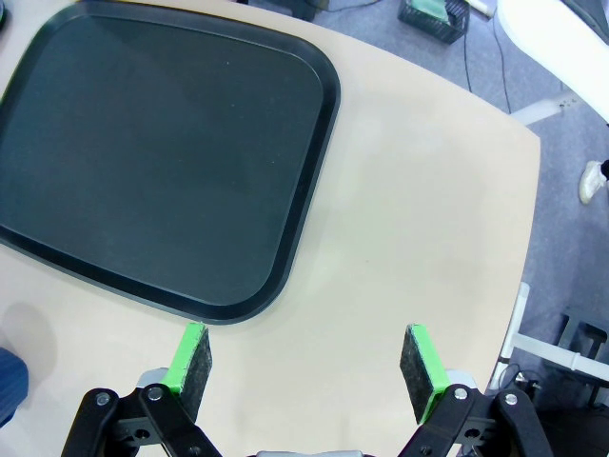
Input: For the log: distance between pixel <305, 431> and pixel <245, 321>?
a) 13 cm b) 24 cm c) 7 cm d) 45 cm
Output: a) 13 cm
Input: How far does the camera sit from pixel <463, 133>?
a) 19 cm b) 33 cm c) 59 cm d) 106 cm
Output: b) 33 cm
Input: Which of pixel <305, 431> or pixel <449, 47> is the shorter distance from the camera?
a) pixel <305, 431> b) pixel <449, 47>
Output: a) pixel <305, 431>
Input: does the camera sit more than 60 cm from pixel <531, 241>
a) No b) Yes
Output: b) Yes
